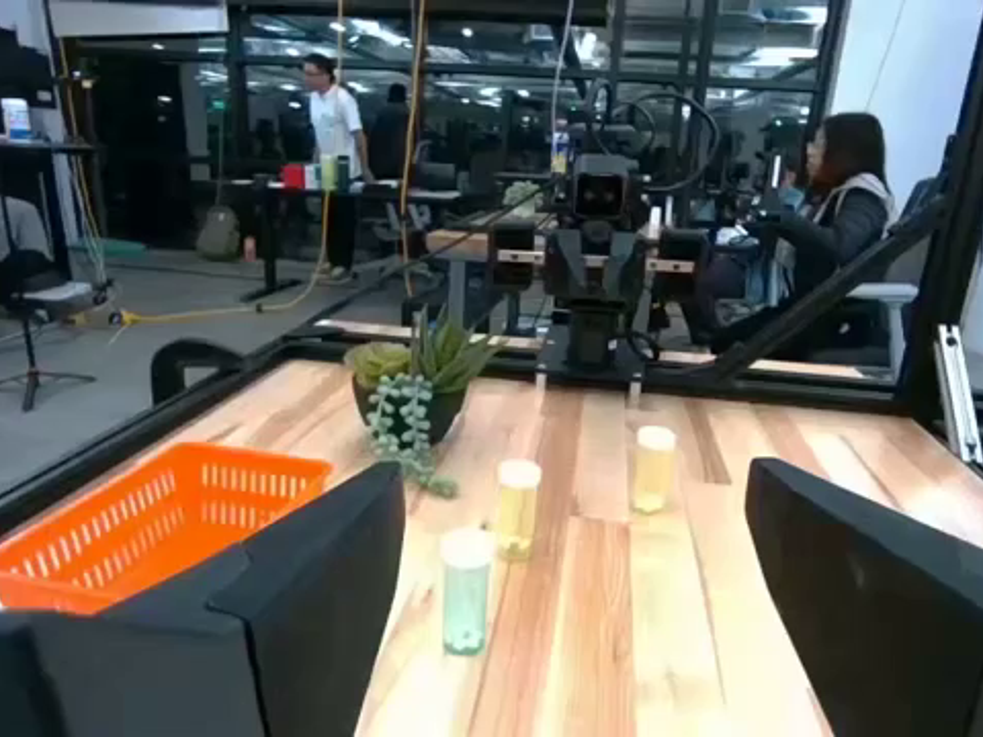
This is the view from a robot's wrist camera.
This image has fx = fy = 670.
Question: Does hugging the right side of the frame give more or less clearance from the orange basket near (205, 494) than hugging the left side?
Answer: More.

Question: After turning this image 90 degrees to the right, is the white cap near (656, 439) in the top or bottom half?
Answer: Bottom.

Question: Shifting the gripper to the camera's right: is that moving closer to the white cap near (656, 439)?
Answer: Yes.

